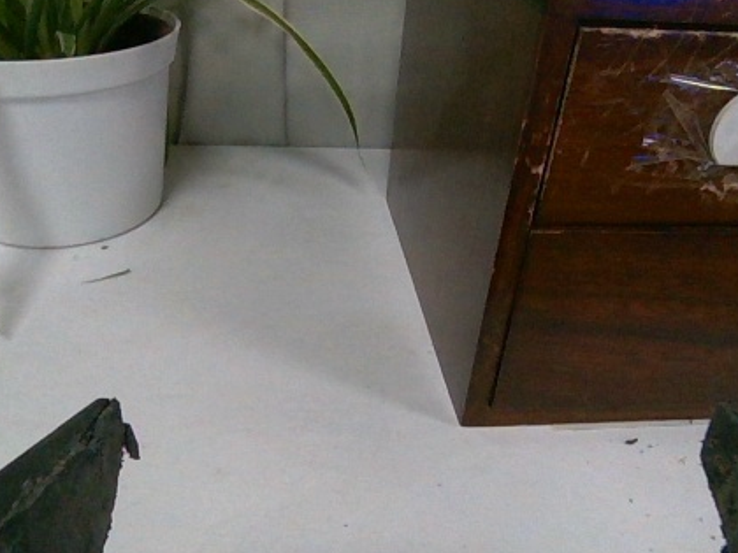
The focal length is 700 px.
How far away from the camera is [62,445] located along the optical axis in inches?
3.29

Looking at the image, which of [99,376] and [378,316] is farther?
[378,316]

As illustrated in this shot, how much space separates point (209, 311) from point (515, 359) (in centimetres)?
18.8

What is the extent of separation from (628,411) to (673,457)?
1.15 inches

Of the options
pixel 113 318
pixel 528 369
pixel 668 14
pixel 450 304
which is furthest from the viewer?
pixel 113 318

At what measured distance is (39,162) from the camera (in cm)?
41.7

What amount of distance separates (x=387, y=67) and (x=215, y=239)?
8.61 inches

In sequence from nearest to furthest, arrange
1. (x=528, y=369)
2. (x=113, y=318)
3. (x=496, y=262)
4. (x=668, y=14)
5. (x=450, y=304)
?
(x=668, y=14) → (x=496, y=262) → (x=528, y=369) → (x=450, y=304) → (x=113, y=318)

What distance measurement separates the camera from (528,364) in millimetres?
323

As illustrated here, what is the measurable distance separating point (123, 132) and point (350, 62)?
8.63 inches

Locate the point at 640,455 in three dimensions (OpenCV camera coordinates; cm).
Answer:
(13.1, 8.6, 33.9)

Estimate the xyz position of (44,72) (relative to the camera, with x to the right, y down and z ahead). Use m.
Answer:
(-0.178, -0.112, 0.379)

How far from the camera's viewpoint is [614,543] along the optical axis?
0.970ft

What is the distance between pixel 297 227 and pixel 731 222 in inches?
11.65

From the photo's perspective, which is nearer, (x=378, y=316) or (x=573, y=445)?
(x=573, y=445)

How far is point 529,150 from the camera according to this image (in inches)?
10.49

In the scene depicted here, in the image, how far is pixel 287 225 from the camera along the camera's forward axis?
1.684 feet

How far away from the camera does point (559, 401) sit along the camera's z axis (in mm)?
340

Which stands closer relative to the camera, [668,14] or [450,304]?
[668,14]

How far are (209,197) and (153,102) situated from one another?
10.2 cm

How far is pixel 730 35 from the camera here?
254 mm

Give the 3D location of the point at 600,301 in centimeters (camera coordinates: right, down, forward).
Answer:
(10.0, 1.1, 30.7)

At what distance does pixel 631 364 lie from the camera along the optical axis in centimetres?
33.0
